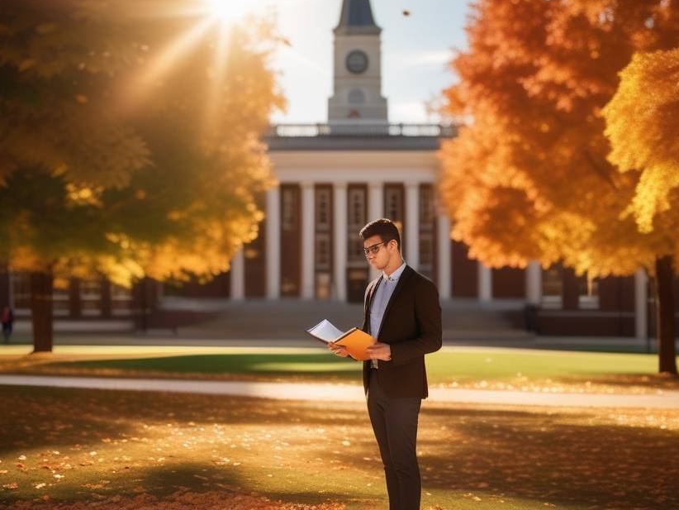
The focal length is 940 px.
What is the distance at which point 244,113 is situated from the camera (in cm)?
2263

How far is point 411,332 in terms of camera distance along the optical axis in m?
6.00

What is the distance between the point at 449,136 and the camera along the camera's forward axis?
64.8m

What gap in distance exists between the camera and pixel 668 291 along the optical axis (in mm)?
23469

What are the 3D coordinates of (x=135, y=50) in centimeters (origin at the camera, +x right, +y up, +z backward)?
(-269, 270, -1256)

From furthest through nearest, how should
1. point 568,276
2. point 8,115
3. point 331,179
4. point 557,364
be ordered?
point 331,179, point 568,276, point 557,364, point 8,115

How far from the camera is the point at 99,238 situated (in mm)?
19521

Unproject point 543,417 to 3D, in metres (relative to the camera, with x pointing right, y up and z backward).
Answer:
(3.36, -2.67, -15.33)

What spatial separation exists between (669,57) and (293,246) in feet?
191

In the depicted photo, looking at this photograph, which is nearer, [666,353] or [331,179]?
[666,353]

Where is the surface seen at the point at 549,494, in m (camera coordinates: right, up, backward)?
(2.00, -2.28, -8.88)

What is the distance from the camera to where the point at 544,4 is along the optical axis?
20.3 meters

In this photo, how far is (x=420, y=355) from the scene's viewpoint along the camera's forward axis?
596 cm

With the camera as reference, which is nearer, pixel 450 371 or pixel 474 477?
pixel 474 477

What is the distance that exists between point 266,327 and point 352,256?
15469 millimetres

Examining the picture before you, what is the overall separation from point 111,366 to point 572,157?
13948mm

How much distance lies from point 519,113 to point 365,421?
869cm

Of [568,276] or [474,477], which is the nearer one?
[474,477]

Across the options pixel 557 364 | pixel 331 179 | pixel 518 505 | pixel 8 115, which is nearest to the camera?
pixel 518 505

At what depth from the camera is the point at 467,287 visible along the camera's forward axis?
65135 millimetres

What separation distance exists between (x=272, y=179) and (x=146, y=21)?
1567cm

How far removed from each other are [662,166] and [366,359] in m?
5.17

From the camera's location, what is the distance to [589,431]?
13424 mm
